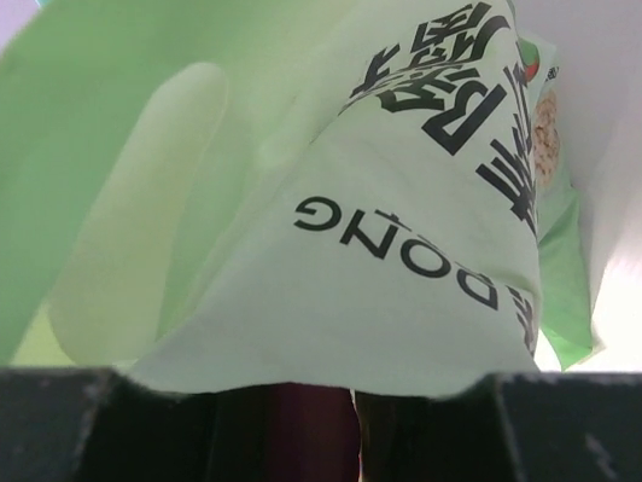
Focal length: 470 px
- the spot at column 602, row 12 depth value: 20.2 cm
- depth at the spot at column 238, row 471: 7.0 cm
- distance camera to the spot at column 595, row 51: 20.6 cm
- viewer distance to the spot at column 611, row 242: 20.8 cm
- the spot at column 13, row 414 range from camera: 3.3 cm
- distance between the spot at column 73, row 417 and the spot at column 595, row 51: 24.2 cm
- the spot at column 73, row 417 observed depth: 3.3 cm
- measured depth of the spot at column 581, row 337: 22.1 cm
